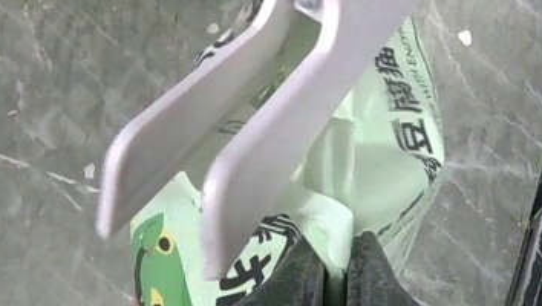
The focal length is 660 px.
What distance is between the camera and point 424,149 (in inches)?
6.89

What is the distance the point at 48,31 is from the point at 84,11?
24 mm

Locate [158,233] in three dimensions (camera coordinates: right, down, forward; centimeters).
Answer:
(-3.6, 2.7, 22.9)

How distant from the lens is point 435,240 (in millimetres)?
384

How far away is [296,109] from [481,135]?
12.11 inches

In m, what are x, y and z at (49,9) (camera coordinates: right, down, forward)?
(-0.130, -0.086, 0.421)

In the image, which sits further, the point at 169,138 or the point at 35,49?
the point at 35,49

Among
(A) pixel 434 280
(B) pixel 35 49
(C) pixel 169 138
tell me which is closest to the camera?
(C) pixel 169 138

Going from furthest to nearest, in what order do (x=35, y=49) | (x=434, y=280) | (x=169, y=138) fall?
(x=35, y=49), (x=434, y=280), (x=169, y=138)

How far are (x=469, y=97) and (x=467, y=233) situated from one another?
0.285 feet

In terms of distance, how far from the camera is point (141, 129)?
0.110m

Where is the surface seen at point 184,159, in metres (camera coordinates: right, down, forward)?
(-0.015, 0.001, 0.120)

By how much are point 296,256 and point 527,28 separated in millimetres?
353

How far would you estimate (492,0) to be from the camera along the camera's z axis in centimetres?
42.2

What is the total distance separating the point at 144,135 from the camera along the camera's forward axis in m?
0.111

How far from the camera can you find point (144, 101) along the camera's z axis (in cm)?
40.7

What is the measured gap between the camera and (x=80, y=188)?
0.395 m

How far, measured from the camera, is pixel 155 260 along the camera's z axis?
0.756 feet

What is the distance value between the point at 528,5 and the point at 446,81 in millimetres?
83

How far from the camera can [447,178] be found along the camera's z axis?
1.290 ft
